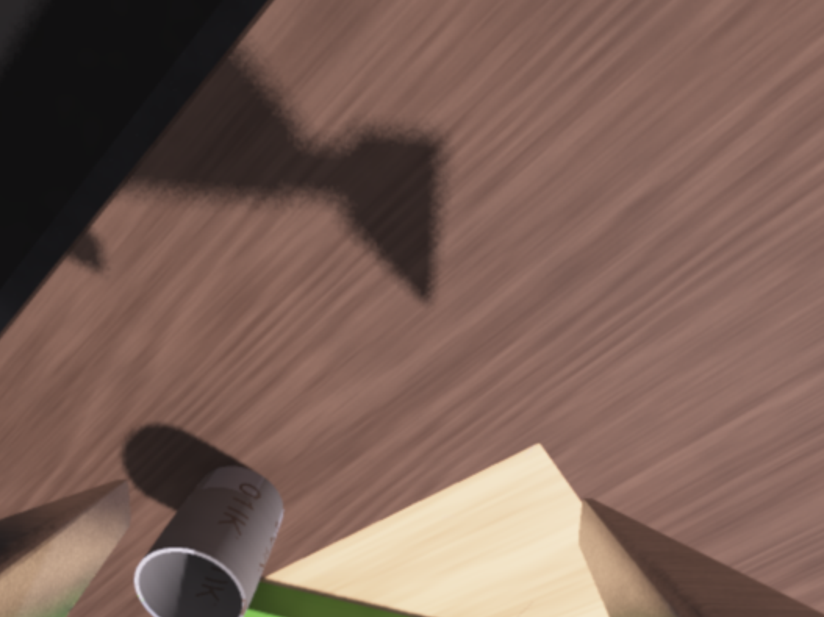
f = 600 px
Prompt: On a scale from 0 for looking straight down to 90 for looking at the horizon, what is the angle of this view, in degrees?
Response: 21

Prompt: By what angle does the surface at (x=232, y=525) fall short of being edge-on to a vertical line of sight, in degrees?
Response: 1

